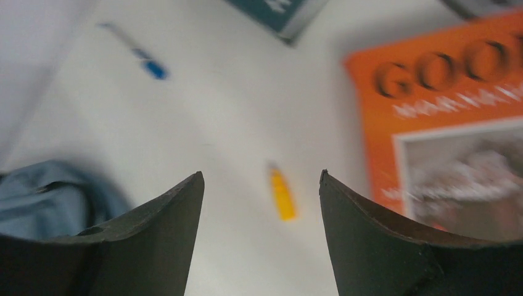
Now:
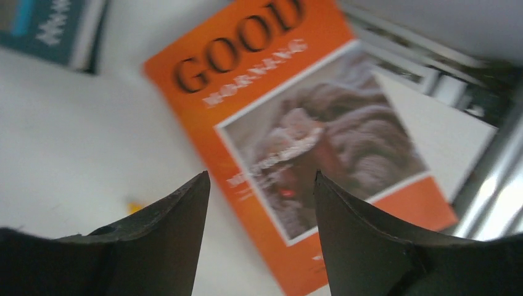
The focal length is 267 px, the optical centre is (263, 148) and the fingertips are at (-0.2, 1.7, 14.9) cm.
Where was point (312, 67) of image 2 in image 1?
out of view
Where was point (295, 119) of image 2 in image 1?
[489, 163]
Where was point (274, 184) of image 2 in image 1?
[431, 215]
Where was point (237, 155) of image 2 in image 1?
[404, 171]
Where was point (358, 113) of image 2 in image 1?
out of view
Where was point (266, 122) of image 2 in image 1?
[451, 152]
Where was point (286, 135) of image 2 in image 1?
[468, 175]
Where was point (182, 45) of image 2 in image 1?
[399, 48]
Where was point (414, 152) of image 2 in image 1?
out of view
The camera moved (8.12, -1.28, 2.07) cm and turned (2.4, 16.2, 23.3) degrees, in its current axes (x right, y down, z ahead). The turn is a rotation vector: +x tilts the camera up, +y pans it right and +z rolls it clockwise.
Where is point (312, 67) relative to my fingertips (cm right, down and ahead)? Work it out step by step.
Match in image 1: out of view, so can't triangulate
Estimated depth ≈ 22.7 cm
Right of the camera = (x - centre x) · depth / focal length = (312 - 263) · 22.7 / 267 = 4.2 cm
Down from the camera = (y - centre y) · depth / focal length = (67 - 148) · 22.7 / 267 = -6.9 cm
From the fingertips = (right, down, depth) - fingertips = (4.2, -6.9, 22.7) - (-0.2, 1.7, 14.9) = (4.4, -8.6, 7.8) cm
Between the fingers? no
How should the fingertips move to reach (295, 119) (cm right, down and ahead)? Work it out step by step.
Match in image 1: (489, 163)
Lens distortion: small
Corrected for the turn = (489, 163) rotated by (-2.4, -16.2, -23.3) degrees = (375, 108)
Parallax in x = 375 - 295 = 80 px
Pixels from centre = 375 - 263 = 112 px
Depth = (focal length · move right - pixels from centre · move ahead) / parallax = (267 · 8.12 - 112 · 2.07) / 80 = (2168.04 - 231.84) / 80 = 1936.2 / 80 = 24.2 cm
Right of the camera = (x - centre x) · depth / focal length = (295 - 263) · 24.2 / 267 = 2.9 cm
Down from the camera = (y - centre y) · depth / focal length = (119 - 148) · 24.2 / 267 = -2.6 cm
From the fingertips = (right, down, depth) - fingertips = (2.9, -2.6, 24.2) - (-0.2, 1.7, 14.9) = (3.1, -4.3, 9.3) cm
Between the fingers? no
